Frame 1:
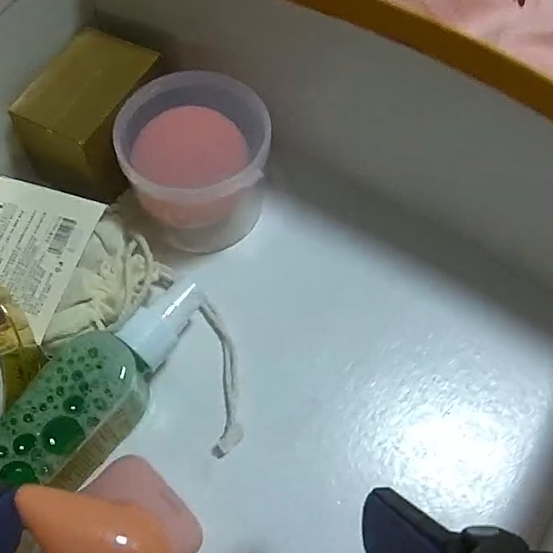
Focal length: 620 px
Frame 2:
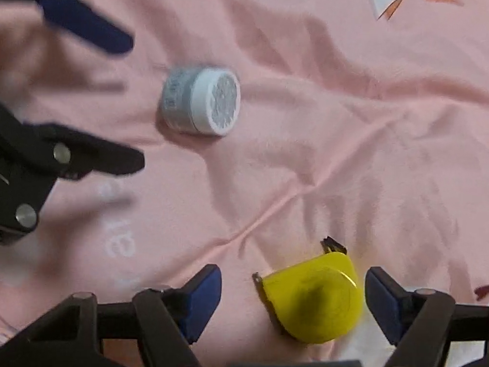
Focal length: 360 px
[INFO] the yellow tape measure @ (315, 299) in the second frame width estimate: 2 in
